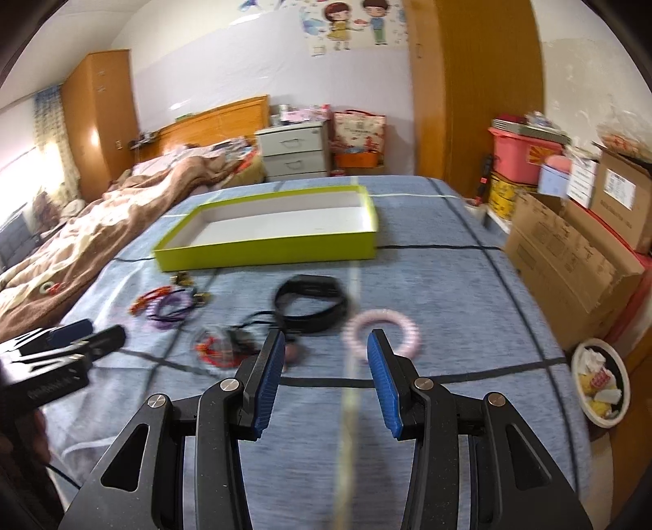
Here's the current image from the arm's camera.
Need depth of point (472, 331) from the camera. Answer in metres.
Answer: Roughly 0.171m from the viewpoint.
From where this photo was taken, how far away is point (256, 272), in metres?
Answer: The depth is 0.262m.
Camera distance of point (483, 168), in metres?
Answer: Point (483, 168) sits about 0.907m away.
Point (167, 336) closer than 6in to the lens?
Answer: no
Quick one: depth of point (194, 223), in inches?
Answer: It's 14.5in away.
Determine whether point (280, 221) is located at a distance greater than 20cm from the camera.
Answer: yes
